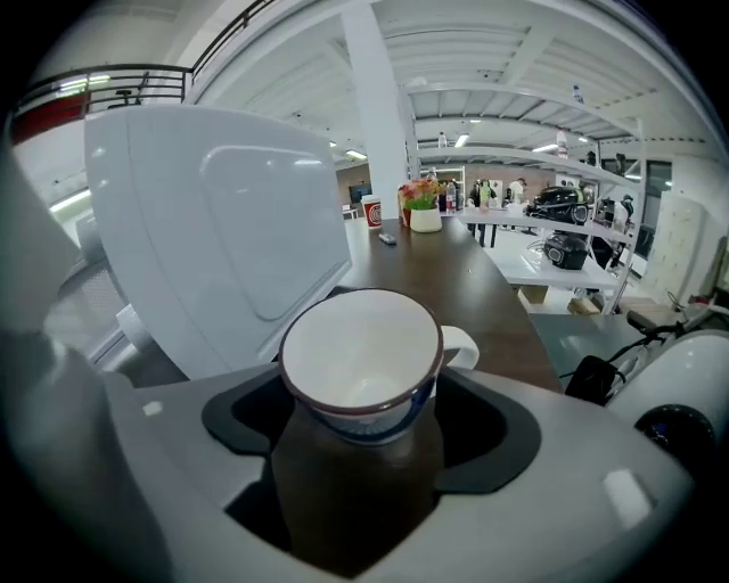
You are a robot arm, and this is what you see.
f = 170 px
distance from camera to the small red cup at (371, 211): 68.0 cm
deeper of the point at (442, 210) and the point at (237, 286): the point at (442, 210)
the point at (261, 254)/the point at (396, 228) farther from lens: the point at (396, 228)
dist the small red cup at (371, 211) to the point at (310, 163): 51.4 cm
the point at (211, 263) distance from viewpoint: 10.4 cm
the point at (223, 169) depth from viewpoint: 10.1 cm
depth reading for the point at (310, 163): 19.8 cm
